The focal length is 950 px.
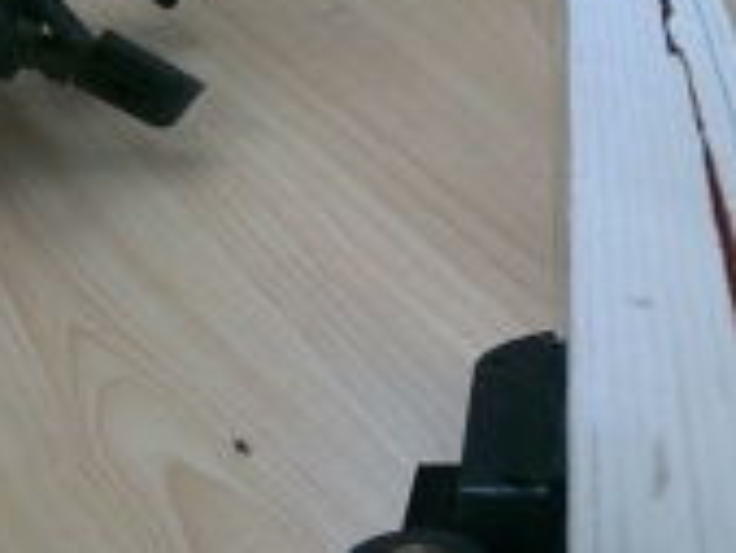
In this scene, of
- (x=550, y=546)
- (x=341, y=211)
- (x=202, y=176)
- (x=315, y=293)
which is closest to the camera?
(x=550, y=546)

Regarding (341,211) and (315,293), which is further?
(341,211)

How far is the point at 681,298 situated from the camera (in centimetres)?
8.1

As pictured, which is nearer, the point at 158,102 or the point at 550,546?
the point at 550,546

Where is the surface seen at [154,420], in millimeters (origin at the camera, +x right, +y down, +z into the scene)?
(-62, 43, 295)

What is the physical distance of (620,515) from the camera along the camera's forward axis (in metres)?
0.065

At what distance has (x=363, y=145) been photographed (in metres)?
0.376

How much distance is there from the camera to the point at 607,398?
73 millimetres

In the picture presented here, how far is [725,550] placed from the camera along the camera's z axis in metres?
0.061

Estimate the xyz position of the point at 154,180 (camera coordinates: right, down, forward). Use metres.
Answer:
(-0.077, -0.035, 0.379)

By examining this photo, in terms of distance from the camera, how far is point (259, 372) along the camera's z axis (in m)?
0.301

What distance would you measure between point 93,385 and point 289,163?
0.115m

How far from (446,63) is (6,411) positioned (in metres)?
0.217

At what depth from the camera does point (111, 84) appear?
0.355 m

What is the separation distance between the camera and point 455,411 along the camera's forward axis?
0.277m

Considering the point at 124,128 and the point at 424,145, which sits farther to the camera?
the point at 124,128

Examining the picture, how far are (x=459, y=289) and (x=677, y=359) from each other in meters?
0.236

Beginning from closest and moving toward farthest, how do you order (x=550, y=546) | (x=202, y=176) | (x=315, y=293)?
(x=550, y=546), (x=315, y=293), (x=202, y=176)

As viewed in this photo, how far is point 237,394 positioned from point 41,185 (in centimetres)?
14.0

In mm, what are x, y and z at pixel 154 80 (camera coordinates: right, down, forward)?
(-72, -68, 357)

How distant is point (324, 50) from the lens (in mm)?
428

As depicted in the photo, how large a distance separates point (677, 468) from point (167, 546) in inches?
8.58

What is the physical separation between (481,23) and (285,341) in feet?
0.631
